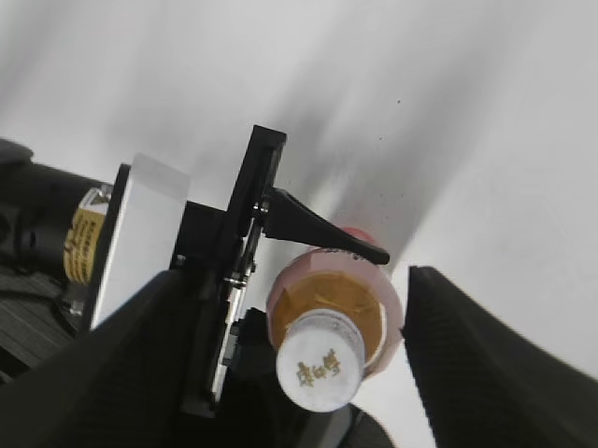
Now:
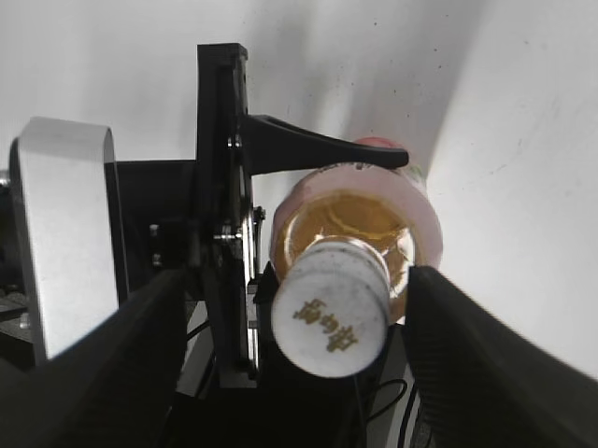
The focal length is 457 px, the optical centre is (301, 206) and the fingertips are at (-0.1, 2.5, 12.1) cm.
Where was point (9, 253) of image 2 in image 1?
[46, 242]
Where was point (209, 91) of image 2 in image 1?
[252, 161]
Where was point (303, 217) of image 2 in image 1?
[306, 284]
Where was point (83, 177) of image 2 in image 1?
[166, 211]
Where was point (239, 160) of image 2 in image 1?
[262, 222]
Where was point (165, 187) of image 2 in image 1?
[197, 227]
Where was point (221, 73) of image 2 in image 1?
[265, 150]
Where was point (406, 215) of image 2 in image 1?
[383, 304]
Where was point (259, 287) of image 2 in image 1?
[241, 330]
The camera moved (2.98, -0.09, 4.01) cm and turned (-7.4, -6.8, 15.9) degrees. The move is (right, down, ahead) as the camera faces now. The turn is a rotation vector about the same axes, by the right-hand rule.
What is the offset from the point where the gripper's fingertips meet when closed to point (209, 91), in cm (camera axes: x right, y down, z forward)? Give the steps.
Same point in image 1: (252, 161)
Lens distortion: small
With the camera's turn undone = (252, 161) rotated by (7.4, 6.8, -15.9) degrees = (287, 110)
Parallax in x = 287 - 209 = 78 px
Pixels from centre = 287 - 301 = -14 px
Depth = (focal length × move right - pixels from centre × move ahead) / parallax = (457 × 2.98 - (-14) × 4.01) / 78 = (1361.86 - (-56.14)) / 78 = 1418 / 78 = 18.2 cm
Right of the camera = (x - centre x) × depth / focal length = (209 - 301) × 18.2 / 457 = -3.7 cm
Down from the camera = (y - centre y) × depth / focal length = (91 - 206) × 18.2 / 457 = -4.6 cm
From the fingertips = (right, down, depth) - fingertips = (-3.7, -4.6, 18.2) - (-0.1, 2.5, 12.1) = (-3.6, -7.1, 6.1) cm
Between the fingers? no
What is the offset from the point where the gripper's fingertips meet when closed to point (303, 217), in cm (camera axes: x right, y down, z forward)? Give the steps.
Same point in image 1: (306, 284)
Lens distortion: small
With the camera's turn undone = (306, 284) rotated by (7.4, 6.8, -15.9) degrees = (373, 214)
Parallax in x = 373 - 303 = 70 px
Pixels from centre = 373 - 301 = 72 px
Depth = (focal length × move right - pixels from centre × move ahead) / parallax = (457 × 2.98 - 72 × 4.01) / 70 = (1361.86 - 288.72) / 70 = 1073.14 / 70 = 15.3 cm
Right of the camera = (x - centre x) × depth / focal length = (303 - 301) × 15.3 / 457 = 0.1 cm
Down from the camera = (y - centre y) × depth / focal length = (217 - 206) × 15.3 / 457 = 0.4 cm
From the fingertips = (right, down, depth) - fingertips = (0.1, 0.4, 15.3) - (-0.1, 2.5, 12.1) = (0.2, -2.1, 3.2) cm
Between the fingers? no
